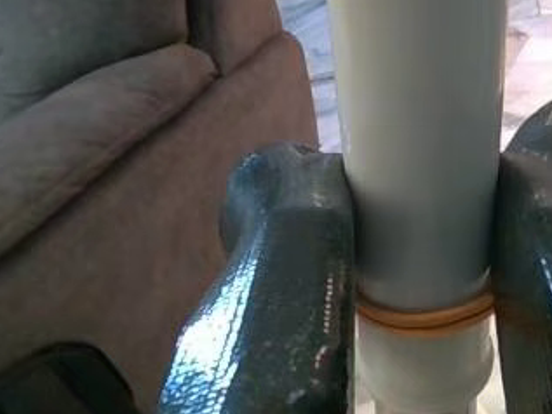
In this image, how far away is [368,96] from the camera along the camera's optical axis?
81mm

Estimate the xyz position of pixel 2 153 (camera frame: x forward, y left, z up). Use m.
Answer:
(0.864, 0.314, 0.064)

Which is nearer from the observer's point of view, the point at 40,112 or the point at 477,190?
the point at 477,190

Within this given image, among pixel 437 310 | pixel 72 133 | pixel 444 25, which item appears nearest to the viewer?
pixel 444 25

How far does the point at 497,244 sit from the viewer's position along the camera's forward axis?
85 millimetres

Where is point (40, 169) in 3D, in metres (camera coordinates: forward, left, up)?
(0.851, 0.267, 0.045)

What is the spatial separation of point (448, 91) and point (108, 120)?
33.23 inches

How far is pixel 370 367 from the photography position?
109mm

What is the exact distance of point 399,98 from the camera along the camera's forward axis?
78 mm

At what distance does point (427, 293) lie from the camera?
9.3 centimetres

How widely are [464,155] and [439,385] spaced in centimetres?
4.0

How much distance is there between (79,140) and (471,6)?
83.9 cm

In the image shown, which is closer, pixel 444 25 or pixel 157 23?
pixel 444 25

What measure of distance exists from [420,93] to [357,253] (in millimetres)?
25

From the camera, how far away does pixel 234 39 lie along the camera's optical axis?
1050 millimetres

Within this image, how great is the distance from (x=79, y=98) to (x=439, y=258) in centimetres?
87.2

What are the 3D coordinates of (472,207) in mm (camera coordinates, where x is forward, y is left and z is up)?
(86, -25, 0)

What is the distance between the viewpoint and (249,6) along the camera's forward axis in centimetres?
107.0

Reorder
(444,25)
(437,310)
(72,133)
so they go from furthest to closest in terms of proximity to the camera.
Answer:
(72,133)
(437,310)
(444,25)

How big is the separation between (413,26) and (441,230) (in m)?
0.028

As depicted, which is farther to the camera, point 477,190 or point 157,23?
point 157,23

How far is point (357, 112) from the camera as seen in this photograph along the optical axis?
0.084 m

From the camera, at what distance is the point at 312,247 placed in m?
0.075
